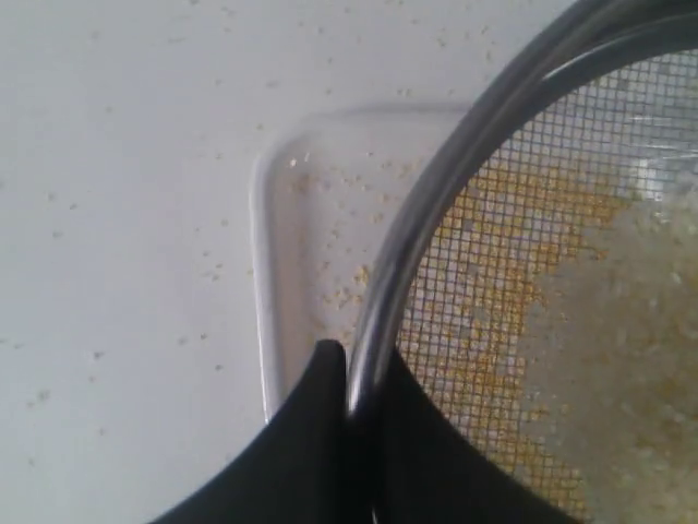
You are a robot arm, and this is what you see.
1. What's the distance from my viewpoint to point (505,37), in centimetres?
25.5 cm.
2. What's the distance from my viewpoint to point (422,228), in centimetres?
9.5 cm.
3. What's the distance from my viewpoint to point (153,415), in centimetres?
20.3 cm.
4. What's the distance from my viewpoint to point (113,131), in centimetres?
20.7 cm.
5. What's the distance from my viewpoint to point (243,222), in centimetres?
21.5 cm.
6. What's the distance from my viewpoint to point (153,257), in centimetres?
20.7 cm.
